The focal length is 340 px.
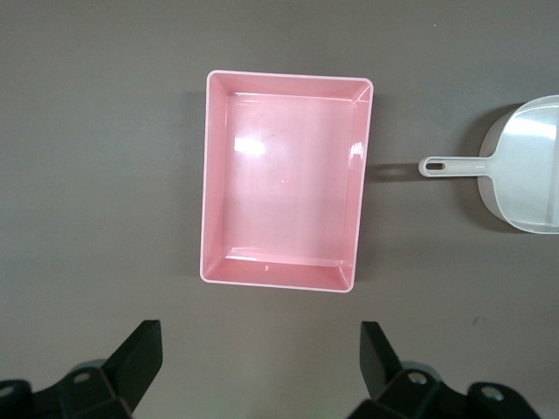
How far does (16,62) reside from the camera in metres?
0.591

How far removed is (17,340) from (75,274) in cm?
18.4

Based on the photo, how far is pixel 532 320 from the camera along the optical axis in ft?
2.047

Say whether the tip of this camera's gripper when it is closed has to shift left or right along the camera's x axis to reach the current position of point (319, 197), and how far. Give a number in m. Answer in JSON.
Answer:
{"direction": "right", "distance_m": 0.076}

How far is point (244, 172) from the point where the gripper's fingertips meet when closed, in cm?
46.3

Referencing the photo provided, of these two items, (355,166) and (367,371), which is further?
(355,166)

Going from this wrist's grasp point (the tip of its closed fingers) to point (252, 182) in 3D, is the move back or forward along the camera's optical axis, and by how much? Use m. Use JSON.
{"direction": "forward", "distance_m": 0.441}

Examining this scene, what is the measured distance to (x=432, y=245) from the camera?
612 millimetres

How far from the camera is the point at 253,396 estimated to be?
65.9cm

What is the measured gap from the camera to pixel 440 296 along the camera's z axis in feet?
2.044

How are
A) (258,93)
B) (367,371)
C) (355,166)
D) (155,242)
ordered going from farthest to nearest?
(155,242) > (258,93) > (355,166) > (367,371)

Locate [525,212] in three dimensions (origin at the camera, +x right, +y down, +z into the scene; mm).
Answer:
(432, -1, 596)

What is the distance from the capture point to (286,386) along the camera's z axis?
654 mm

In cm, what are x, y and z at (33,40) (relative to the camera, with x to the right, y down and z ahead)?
(-43.3, -30.1, 58.5)

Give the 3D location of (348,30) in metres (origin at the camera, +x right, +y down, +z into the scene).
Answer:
(0.111, -0.310, 0.568)

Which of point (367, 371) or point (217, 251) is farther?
point (217, 251)

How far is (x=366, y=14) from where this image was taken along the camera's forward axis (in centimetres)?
56.4

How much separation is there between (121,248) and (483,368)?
720 millimetres

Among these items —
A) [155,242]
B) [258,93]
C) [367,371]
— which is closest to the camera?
[367,371]

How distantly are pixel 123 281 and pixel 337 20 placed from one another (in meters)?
0.605

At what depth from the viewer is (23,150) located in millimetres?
610

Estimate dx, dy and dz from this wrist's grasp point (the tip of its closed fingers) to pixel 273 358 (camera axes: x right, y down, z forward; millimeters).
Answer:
(-6, 216, 483)

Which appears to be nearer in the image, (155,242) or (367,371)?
(367,371)

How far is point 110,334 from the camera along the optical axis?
0.651 meters

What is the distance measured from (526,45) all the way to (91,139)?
0.768 meters

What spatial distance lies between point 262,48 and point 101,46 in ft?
0.919

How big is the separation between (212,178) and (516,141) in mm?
523
